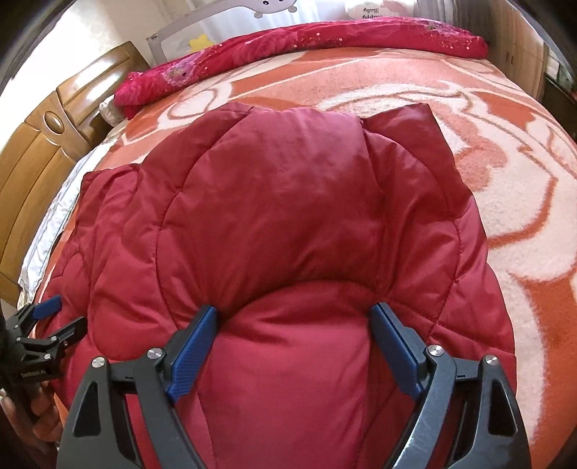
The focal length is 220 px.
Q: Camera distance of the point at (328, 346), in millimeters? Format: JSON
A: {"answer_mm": 96}
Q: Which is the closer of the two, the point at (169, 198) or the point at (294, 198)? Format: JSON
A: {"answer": "point at (294, 198)"}
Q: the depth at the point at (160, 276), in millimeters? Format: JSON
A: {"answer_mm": 113}
